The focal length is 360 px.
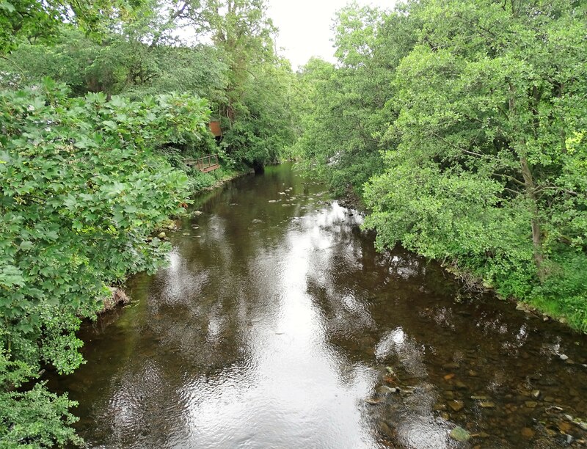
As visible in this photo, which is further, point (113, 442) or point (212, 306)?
point (212, 306)

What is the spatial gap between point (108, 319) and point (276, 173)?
37205 millimetres

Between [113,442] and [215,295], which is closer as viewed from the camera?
[113,442]

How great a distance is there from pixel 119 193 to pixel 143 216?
2.45 ft

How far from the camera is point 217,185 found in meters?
36.8

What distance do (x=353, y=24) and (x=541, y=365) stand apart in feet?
57.5

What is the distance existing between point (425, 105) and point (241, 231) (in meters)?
13.7

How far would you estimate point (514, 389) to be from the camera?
859 cm

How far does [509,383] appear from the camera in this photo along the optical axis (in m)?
8.83

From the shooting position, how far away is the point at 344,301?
1336 centimetres

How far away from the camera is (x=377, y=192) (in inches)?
532

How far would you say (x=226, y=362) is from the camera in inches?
404

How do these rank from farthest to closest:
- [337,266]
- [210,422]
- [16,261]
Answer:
1. [337,266]
2. [210,422]
3. [16,261]

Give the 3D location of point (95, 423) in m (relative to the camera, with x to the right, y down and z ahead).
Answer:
(-4.47, 4.50, 8.05)

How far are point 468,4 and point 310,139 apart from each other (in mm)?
11924

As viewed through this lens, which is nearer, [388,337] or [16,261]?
[16,261]

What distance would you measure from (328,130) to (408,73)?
8.41 metres

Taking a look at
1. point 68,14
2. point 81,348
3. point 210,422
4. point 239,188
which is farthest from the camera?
point 239,188

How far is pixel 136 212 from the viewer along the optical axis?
4.56 metres

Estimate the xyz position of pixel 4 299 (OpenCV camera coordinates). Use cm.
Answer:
(-344, 90, 424)

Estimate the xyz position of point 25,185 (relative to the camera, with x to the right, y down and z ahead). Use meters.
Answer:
(-3.14, -0.46, 4.18)

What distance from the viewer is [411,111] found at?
39.3 ft

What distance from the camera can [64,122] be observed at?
4.71m
